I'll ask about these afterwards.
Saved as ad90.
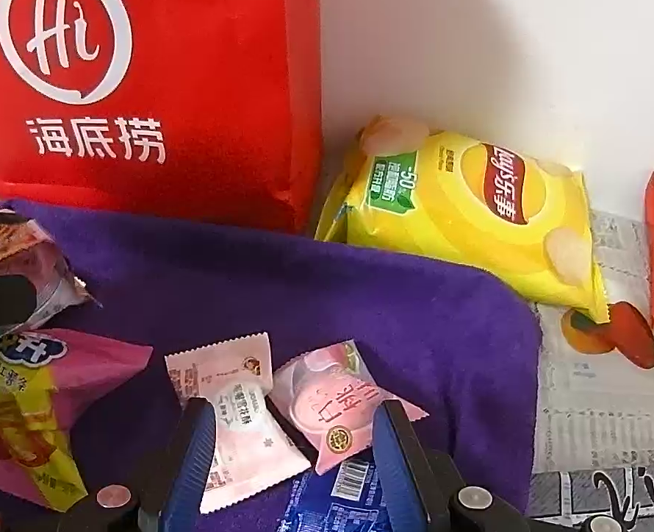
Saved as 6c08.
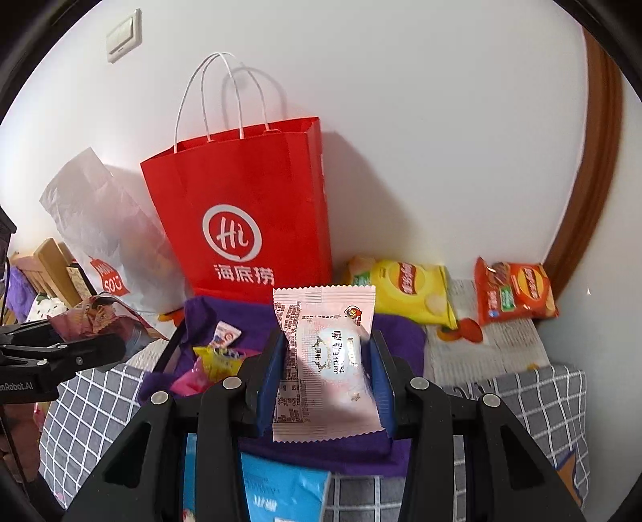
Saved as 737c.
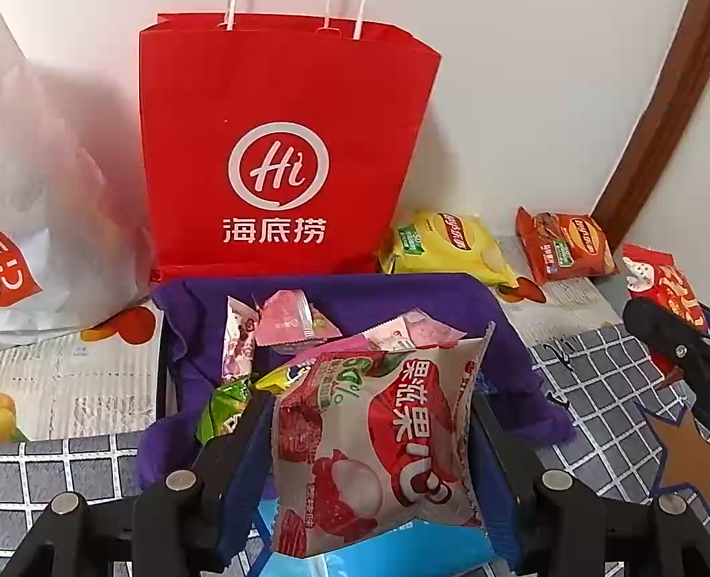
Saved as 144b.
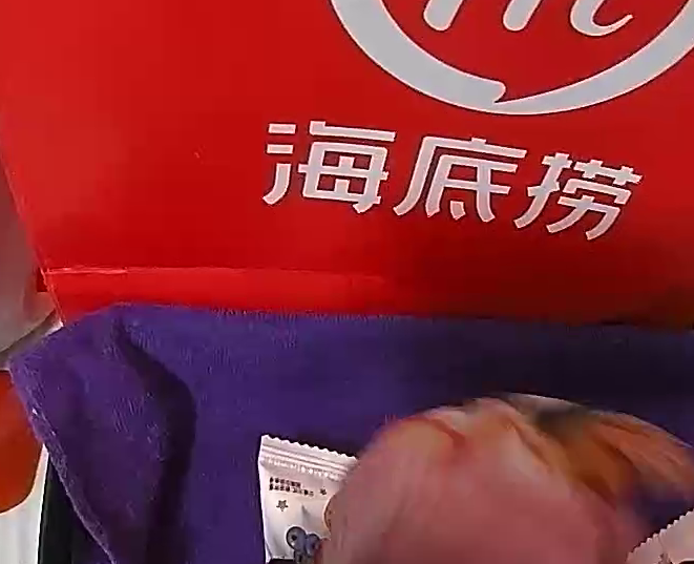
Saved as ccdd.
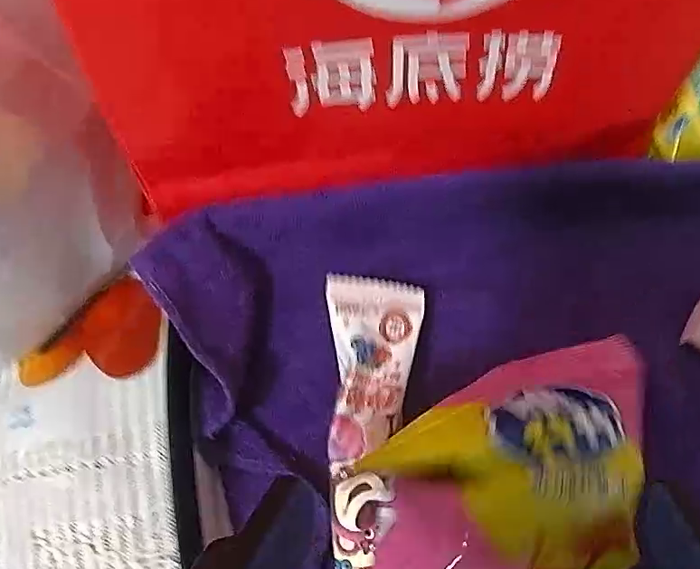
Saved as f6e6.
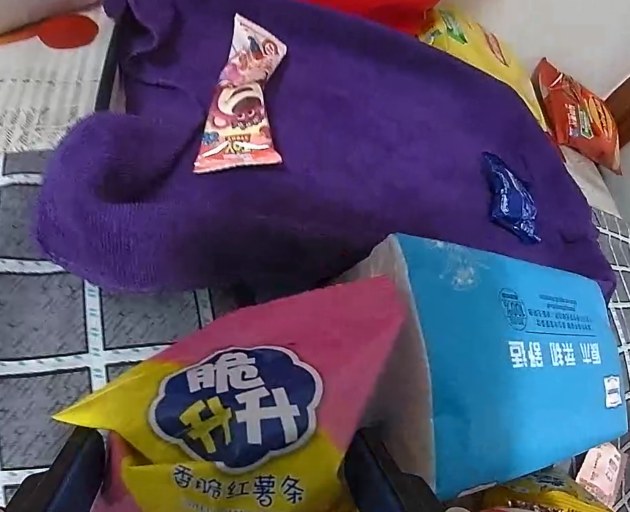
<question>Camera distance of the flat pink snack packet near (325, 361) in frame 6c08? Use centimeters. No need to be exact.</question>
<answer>10 cm</answer>
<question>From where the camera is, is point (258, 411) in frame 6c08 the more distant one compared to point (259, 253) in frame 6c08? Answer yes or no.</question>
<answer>No</answer>
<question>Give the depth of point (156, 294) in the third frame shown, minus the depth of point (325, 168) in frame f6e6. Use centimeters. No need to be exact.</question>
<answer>13 cm</answer>
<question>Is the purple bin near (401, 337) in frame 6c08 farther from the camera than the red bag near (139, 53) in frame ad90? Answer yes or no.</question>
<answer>Yes</answer>
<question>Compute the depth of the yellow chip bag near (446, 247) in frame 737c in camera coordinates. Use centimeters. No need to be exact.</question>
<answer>48 cm</answer>
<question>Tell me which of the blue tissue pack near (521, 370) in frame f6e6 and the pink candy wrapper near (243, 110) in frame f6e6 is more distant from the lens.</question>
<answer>The pink candy wrapper</answer>
